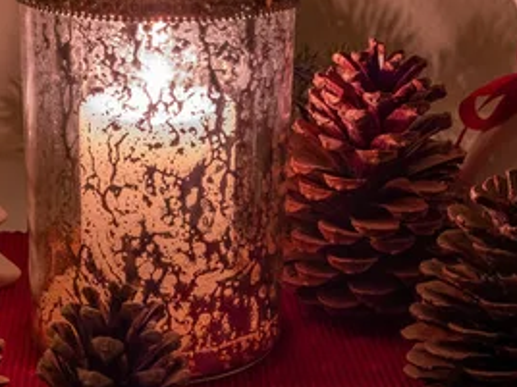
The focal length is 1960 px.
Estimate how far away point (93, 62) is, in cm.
67.3
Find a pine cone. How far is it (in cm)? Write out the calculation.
Position in the image: (367, 183)
Endpoints: (350, 312), (384, 49)
Span in the image = √((384 − 350)² + (312 − 49)²) = 265 px
Physical span ≈ 10.0 cm
Depth = focal length × physical span ÷ span in the image = 1960 × 10.0 ÷ 265 = 74.0 cm
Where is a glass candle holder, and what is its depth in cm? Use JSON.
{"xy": [159, 141], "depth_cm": 67.8}
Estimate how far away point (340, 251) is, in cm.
74.2
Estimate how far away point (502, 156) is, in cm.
74.4
